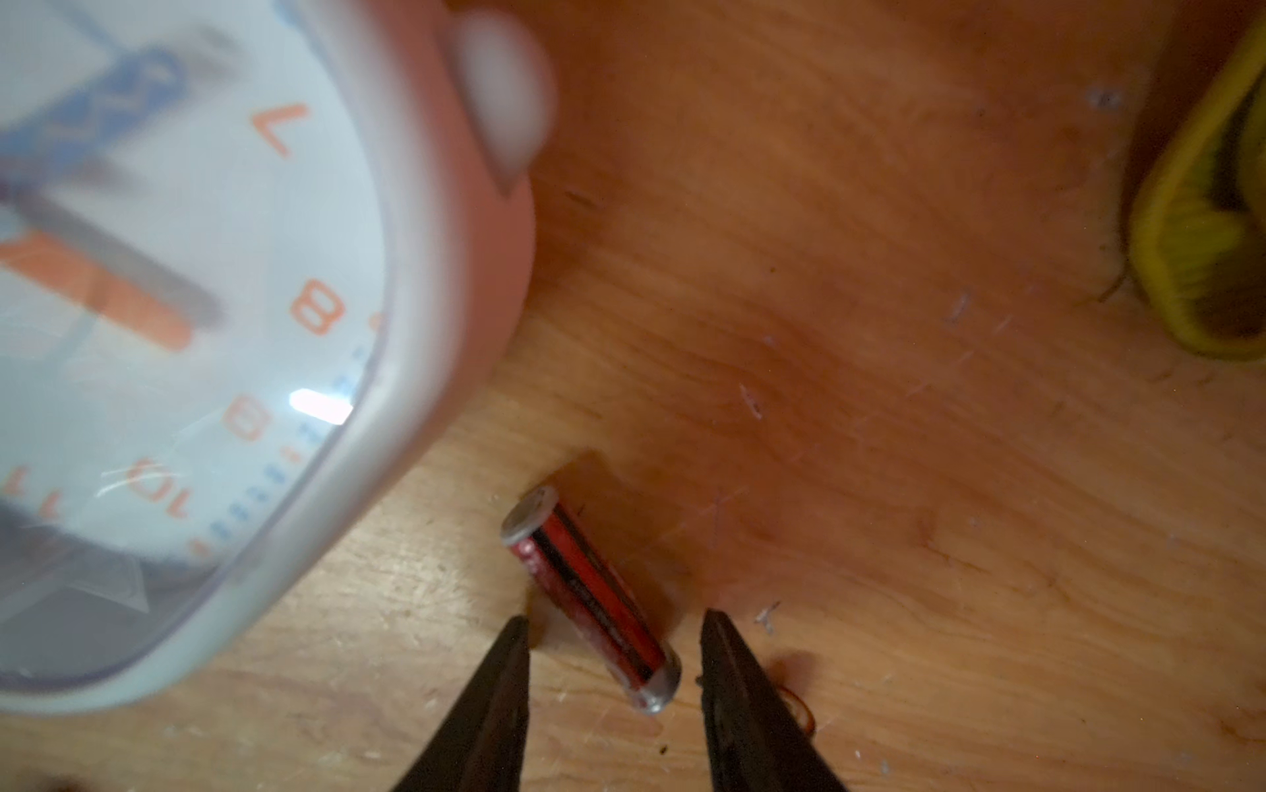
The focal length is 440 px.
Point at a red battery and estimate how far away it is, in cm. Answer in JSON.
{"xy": [593, 596], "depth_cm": 8.7}
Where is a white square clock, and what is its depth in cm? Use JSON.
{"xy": [170, 308], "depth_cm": 4.7}
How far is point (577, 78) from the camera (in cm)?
7.6
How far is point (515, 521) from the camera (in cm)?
8.8
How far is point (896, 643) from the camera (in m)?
0.11
